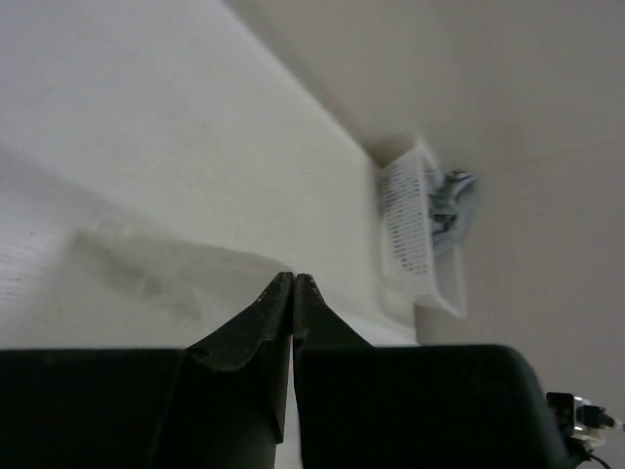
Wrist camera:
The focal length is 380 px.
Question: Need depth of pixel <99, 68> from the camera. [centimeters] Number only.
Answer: 32.8

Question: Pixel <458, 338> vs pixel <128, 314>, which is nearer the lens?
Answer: pixel <128, 314>

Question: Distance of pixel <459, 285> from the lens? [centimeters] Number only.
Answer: 86.9

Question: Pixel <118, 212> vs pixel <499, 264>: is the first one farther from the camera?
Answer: no

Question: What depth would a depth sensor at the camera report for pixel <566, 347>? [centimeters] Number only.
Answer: 72.3

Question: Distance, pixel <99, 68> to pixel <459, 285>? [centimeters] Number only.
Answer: 80.0

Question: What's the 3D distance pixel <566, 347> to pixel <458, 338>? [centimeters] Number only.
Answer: 20.2

